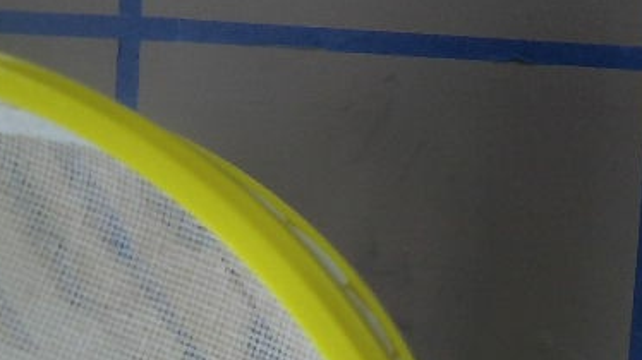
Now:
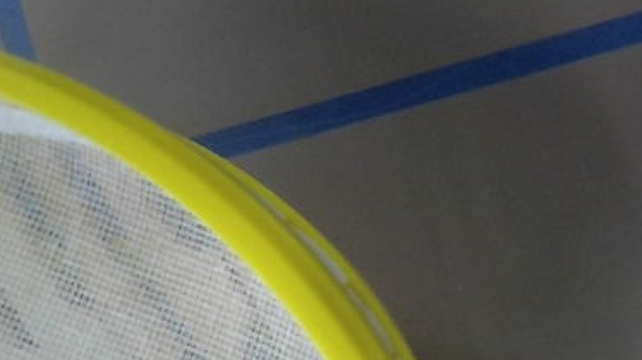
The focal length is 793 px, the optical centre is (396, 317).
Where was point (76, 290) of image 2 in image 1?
moved
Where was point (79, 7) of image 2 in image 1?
out of view
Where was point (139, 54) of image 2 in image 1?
out of view
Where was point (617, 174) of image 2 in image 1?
hidden
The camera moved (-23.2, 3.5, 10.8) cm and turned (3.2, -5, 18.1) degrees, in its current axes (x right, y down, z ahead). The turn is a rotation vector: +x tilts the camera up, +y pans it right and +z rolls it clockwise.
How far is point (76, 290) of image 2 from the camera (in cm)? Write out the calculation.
In image 1: it moved, so can't triangulate
Depth by eye ~ 15.4 cm
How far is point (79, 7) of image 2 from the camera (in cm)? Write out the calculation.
In image 1: out of view, so can't triangulate
Depth by eye ~ 27.1 cm
